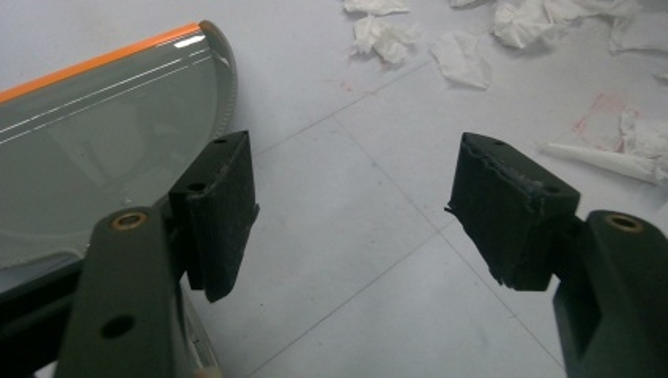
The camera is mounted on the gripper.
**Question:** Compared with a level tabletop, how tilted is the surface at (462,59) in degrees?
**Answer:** 1

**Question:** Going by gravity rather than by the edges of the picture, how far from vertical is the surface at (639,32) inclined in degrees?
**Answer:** 86

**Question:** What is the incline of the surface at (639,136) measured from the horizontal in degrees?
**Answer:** 8

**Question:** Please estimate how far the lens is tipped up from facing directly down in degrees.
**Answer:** 28

